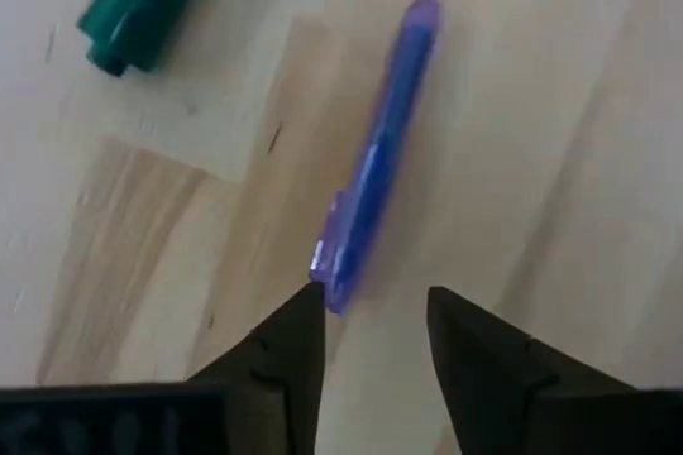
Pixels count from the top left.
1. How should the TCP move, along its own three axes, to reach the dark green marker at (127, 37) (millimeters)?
61 mm left / 66 mm up / 9 mm forward
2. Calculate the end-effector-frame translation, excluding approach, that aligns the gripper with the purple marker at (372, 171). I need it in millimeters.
2 mm left / 32 mm up
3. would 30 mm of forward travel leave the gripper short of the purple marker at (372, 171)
no
